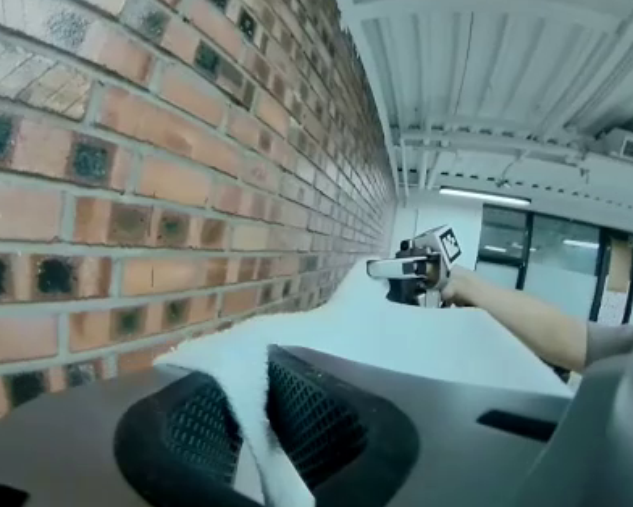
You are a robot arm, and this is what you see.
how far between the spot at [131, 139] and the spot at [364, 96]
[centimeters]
~117.7 centimeters

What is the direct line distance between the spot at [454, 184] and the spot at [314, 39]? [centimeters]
~391.8 centimeters

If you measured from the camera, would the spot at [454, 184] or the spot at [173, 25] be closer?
the spot at [173, 25]

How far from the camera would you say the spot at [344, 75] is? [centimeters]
~77.5 centimeters

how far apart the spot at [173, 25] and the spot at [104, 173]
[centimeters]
~20.8 centimeters

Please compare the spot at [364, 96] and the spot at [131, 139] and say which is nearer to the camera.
the spot at [131, 139]

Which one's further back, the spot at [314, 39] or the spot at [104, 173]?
the spot at [314, 39]

